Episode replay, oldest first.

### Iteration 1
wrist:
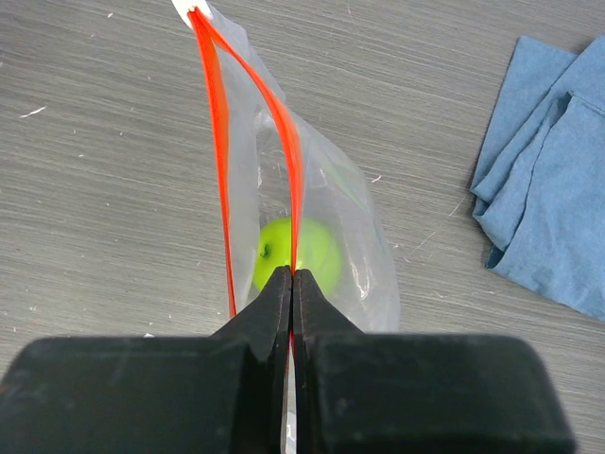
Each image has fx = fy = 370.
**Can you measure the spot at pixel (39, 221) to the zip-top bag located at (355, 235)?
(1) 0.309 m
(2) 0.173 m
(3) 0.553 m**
(1)

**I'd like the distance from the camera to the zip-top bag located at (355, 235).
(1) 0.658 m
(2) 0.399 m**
(2)

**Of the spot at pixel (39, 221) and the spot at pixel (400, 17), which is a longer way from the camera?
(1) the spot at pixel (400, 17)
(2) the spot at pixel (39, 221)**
(1)


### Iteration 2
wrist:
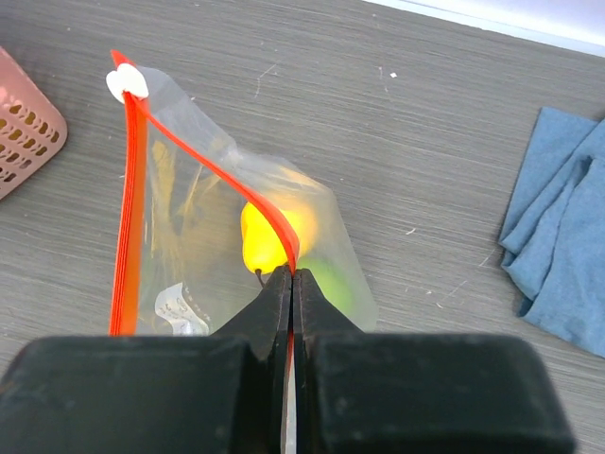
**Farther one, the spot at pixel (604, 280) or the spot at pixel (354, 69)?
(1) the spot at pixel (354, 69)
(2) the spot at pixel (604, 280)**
(1)

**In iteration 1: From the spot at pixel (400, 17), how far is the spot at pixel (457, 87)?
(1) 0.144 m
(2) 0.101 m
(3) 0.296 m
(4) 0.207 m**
(2)


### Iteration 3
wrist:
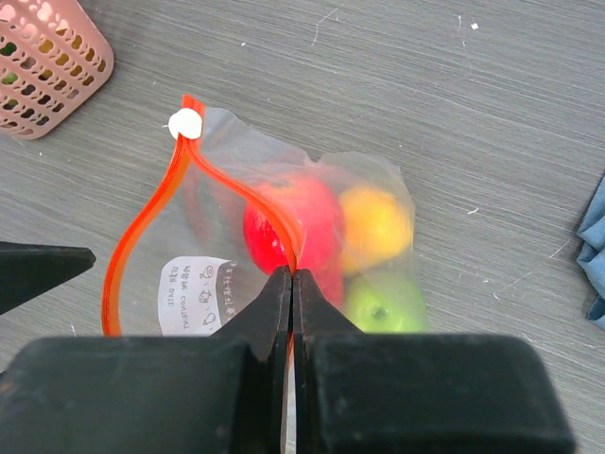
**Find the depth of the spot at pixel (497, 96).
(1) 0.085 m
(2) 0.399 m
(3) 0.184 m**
(2)

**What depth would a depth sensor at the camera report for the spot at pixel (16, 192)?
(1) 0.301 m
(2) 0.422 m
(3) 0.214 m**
(2)

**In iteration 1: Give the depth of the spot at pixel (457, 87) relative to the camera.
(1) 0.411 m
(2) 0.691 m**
(1)

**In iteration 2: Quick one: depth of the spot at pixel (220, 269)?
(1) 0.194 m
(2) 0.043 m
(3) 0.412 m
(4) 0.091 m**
(3)

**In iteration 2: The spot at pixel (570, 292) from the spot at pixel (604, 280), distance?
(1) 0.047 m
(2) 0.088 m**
(1)

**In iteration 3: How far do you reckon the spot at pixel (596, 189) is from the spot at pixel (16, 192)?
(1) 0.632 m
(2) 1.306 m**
(1)

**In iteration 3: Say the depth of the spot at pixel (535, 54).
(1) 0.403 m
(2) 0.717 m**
(1)

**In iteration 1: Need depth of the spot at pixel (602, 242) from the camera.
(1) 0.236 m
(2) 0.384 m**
(2)

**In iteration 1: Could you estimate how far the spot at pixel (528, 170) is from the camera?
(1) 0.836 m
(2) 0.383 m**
(2)

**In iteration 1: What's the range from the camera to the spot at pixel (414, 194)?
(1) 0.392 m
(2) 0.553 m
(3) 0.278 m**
(1)

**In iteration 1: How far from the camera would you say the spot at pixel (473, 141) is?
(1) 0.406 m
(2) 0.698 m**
(1)

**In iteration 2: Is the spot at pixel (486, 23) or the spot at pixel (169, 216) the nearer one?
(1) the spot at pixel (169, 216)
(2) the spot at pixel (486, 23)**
(1)

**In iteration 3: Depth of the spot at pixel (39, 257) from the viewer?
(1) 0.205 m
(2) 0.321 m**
(1)

